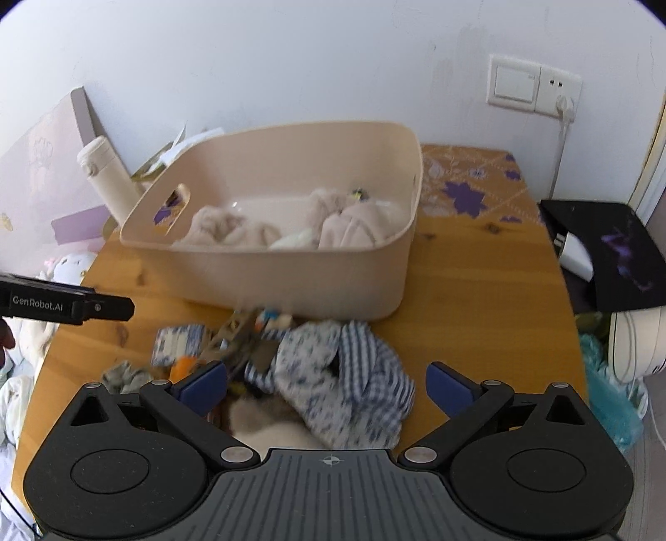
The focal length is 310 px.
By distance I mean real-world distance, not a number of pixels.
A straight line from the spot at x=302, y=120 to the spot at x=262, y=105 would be 7.5 centimetres long.
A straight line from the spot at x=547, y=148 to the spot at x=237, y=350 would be 56.9 centimetres long.
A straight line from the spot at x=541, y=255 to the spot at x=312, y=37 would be 43.7 centimetres long.
